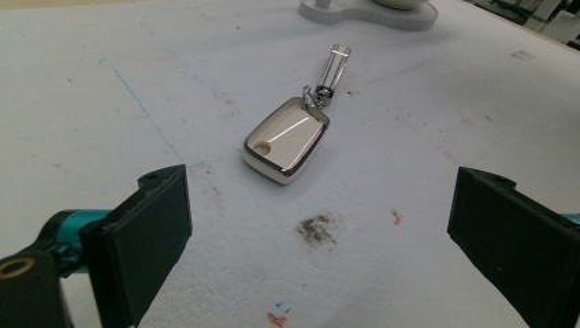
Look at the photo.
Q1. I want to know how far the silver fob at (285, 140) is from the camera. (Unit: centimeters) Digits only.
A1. 19.8

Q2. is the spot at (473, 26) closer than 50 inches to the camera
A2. yes

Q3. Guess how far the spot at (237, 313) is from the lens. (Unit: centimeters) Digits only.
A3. 13.5

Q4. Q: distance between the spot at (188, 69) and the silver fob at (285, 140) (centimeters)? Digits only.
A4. 12.9

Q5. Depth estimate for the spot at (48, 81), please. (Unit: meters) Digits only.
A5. 0.221

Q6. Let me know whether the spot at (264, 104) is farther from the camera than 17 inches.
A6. no

